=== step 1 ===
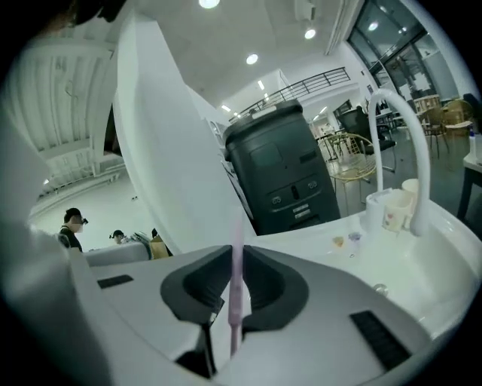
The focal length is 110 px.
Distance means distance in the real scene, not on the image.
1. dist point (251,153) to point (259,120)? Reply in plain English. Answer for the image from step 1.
~7.0 inches
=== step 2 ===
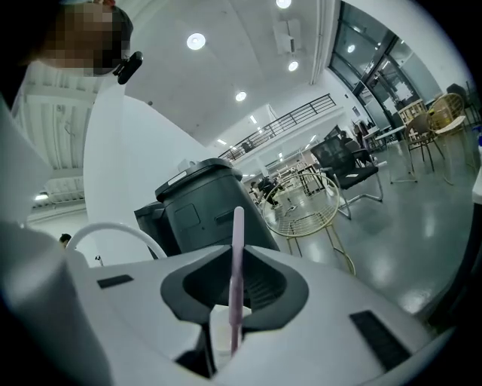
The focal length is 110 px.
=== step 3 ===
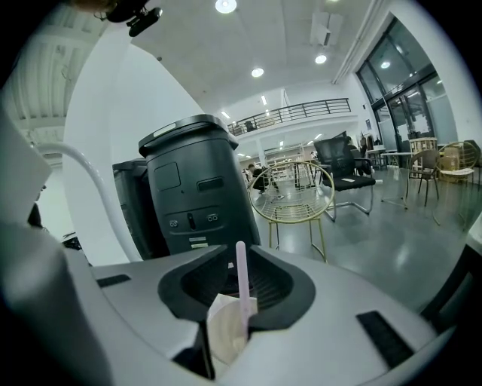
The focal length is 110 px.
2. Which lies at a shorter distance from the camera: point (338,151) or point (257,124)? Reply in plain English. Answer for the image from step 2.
Point (338,151) is closer.
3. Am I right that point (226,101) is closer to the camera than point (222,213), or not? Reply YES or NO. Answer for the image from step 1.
NO
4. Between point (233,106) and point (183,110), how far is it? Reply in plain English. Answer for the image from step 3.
It comes to 151.9 inches.
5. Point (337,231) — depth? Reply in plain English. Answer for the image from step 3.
36.0 inches, roughly.
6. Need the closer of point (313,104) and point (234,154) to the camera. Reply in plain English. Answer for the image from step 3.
Point (234,154), by the look of it.
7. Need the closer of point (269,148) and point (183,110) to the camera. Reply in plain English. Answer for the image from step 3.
That's point (183,110).
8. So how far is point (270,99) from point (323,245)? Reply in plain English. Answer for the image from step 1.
Somewhere around 245.8 inches.
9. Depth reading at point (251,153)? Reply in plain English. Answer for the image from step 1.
23.5 inches.
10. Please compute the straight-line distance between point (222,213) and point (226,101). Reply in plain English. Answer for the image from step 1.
It comes to 259.0 inches.
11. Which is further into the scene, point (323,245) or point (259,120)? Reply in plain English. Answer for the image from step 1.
Point (259,120), it's more distant.
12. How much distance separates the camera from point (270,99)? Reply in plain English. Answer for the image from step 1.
175.8 inches, roughly.
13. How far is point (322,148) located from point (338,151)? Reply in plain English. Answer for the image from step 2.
About 8.6 inches, straight-line.
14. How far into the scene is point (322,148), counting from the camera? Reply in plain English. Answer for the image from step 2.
52.0 inches from the camera.
